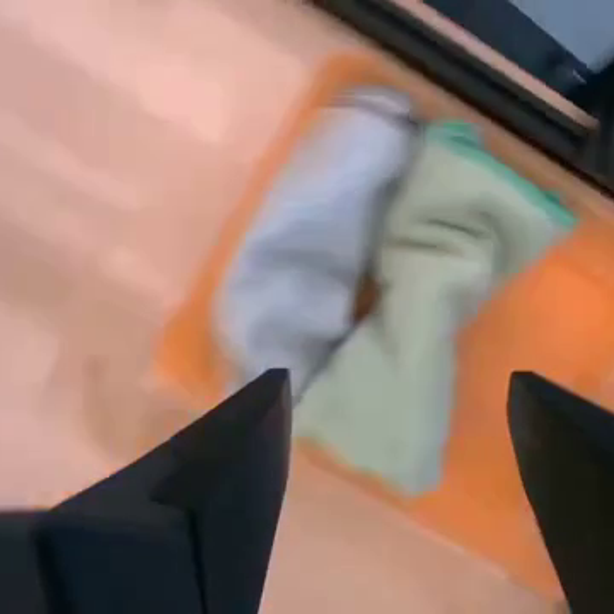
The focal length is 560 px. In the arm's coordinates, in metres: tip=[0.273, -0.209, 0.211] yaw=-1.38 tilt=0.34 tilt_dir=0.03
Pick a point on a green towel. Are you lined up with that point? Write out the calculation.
Green towel: pixel (444, 299)
Where the gripper would land: (359, 340)
Error right in the image ≈ 0.039 m
Error up in the image ≈ 0.020 m
Image right, in the arm's axes = (cos(yaw), sin(yaw)) = (cos(-1.38), sin(-1.38)) = (0.190, -0.982)
Image up, in the arm's axes = (-sin(yaw), cos(yaw)) = (0.982, 0.190)
Move = error right × image right + error up × image up = 0.039 × (0.190, -0.982) + 0.020 × (0.982, 0.190) = (0.027, -0.034) m
Goal = tip + move = (0.273, -0.209) + (0.027, -0.034) = (0.300, -0.243) m
Distance to move = √(0.027² + (-0.034)²) = 0.043 m
Lined up (within 0.02 m)? 0.043 ≥ 0.02, so no
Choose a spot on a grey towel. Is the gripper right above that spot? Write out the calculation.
Grey towel: pixel (304, 256)
Where the gripper would land: (359, 340)
Error right in the image ≈ -0.027 m
Error up in the image ≈ 0.040 m
Image right, in the arm's axes = (cos(yaw), sin(yaw)) = (cos(-1.38), sin(-1.38)) = (0.190, -0.982)
Image up, in the arm's axes = (-sin(yaw), cos(yaw)) = (0.982, 0.190)
Move = error right × image right + error up × image up = -0.027 × (0.190, -0.982) + 0.040 × (0.982, 0.190) = (0.034, 0.034) m
Goal = tip + move = (0.273, -0.209) + (0.034, 0.034) = (0.307, -0.175) m
Distance to move = √(0.034² + 0.034²) = 0.048 m
Lined up (within 0.02 m)? 0.048 ≥ 0.02, so no
